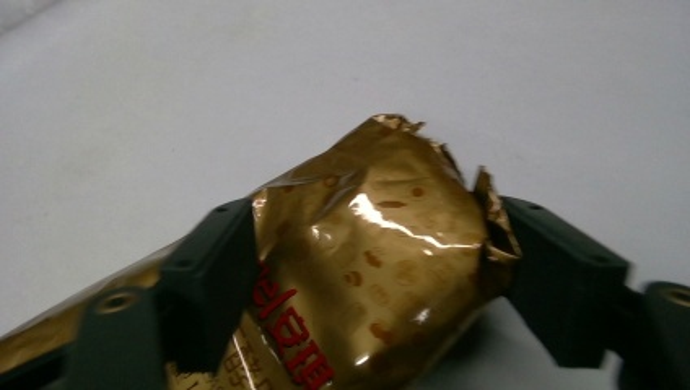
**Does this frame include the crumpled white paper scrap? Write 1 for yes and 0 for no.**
0

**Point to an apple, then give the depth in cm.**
I can't spot any apple.

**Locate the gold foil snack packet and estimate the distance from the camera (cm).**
(x=366, y=252), 9.2 cm

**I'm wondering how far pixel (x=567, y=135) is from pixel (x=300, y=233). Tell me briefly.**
Around 12.6 cm.

